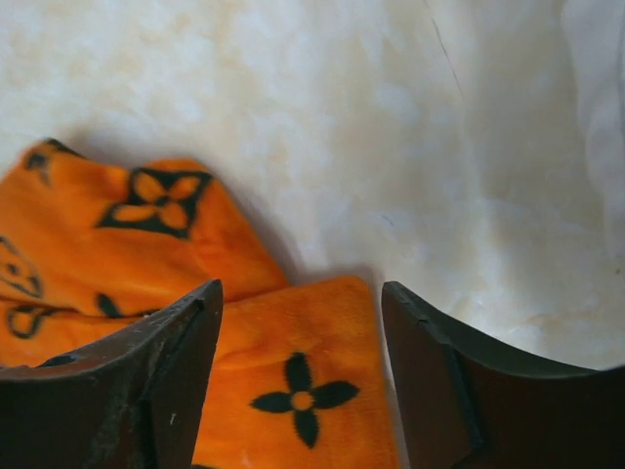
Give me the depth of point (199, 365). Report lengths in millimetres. 119 millimeters
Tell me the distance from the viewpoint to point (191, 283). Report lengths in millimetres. 209 millimeters
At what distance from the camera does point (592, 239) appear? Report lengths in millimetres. 160 millimeters
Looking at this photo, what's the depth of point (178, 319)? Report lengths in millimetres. 103 millimeters
